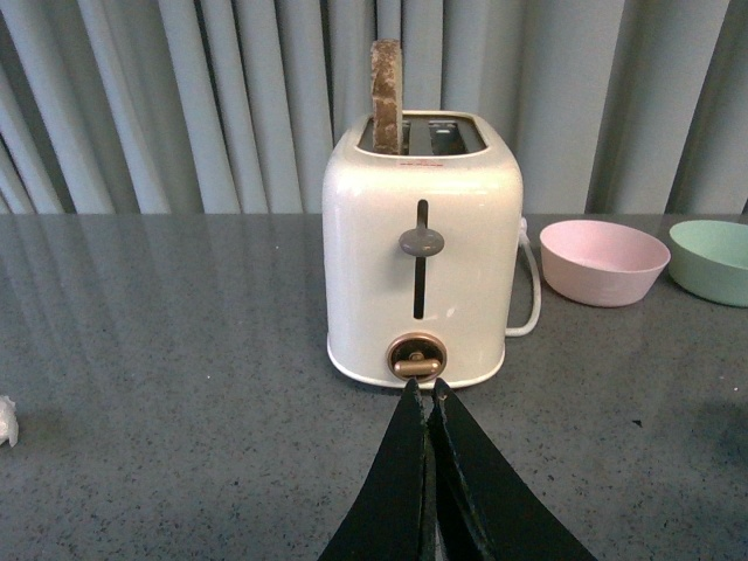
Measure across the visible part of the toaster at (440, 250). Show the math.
Physical span ≈ 11.9 cm
Opposite edges: (324, 250), (516, 250)
Span in the image = 516 − 324 = 192 px
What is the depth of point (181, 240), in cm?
57.5
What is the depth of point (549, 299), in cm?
44.7
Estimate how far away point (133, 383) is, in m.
0.350
